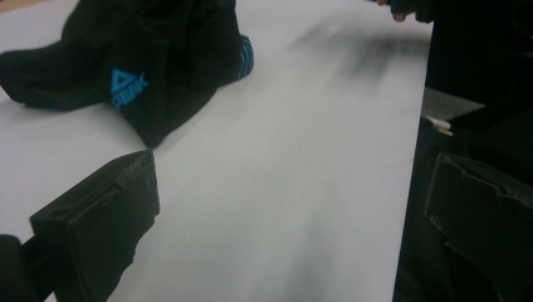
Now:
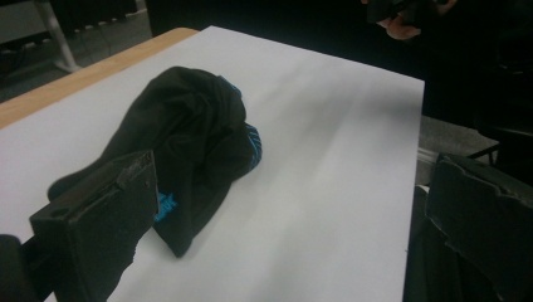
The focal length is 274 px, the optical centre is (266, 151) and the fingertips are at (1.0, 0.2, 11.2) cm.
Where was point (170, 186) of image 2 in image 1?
[142, 65]
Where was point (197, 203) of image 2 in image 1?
[176, 100]
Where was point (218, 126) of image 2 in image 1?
[202, 9]
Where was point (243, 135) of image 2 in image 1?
[230, 19]
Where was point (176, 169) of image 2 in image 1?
[149, 44]
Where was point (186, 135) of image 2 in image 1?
[164, 19]
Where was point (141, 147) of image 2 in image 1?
[109, 25]
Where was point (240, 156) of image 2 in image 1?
[227, 48]
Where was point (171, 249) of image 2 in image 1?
[141, 138]
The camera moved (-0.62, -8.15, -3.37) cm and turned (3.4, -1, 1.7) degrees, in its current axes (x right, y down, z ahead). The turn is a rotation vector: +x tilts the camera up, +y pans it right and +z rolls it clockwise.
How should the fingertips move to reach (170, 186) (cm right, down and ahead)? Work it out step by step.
In image 1: (142, 65)
Lens distortion: small
Corrected for the turn = (142, 65) rotated by (-3.4, 1, -1.7) degrees = (147, 87)
Parallax in y = 87 - 186 = -99 px
Pixels from centre = 87 - 151 = -64 px
Depth = (focal length * move down - pixels from centre * move ahead) / parallax = (274 * (-8.15) - (-64) * (-3.37)) / (-99) = (-2233.1 - 215.68) / (-99) = -2448.78 / (-99) = 24.7 cm
Right of the camera = (x - centre x) * depth / focal length = (170 - 266) * 24.7 / 274 = -8.7 cm
Down from the camera = (y - centre y) * depth / focal length = (186 - 151) * 24.7 / 274 = 3.2 cm
From the fingertips = (right, down, depth) - fingertips = (-8.7, 3.2, 24.7) - (1.0, 0.2, 11.2) = (-9.7, 3.0, 13.5) cm
Between the fingers? no
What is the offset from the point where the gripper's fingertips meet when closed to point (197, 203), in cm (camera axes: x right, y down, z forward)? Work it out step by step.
In image 1: (176, 100)
Lens distortion: small
Corrected for the turn = (176, 100) rotated by (-3.4, 1, -1.7) degrees = (181, 119)
Parallax in y = 119 - 203 = -84 px
Pixels from centre = 119 - 151 = -32 px
Depth = (focal length * move down - pixels from centre * move ahead) / parallax = (274 * (-8.15) - (-32) * (-3.37)) / (-84) = (-2233.1 - 107.84) / (-84) = -2340.94 / (-84) = 27.9 cm
Right of the camera = (x - centre x) * depth / focal length = (197 - 266) * 27.9 / 274 = -7.0 cm
Down from the camera = (y - centre y) * depth / focal length = (203 - 151) * 27.9 / 274 = 5.3 cm
From the fingertips = (right, down, depth) - fingertips = (-7.0, 5.3, 27.9) - (1.0, 0.2, 11.2) = (-8.0, 5.1, 16.7) cm
Between the fingers? no
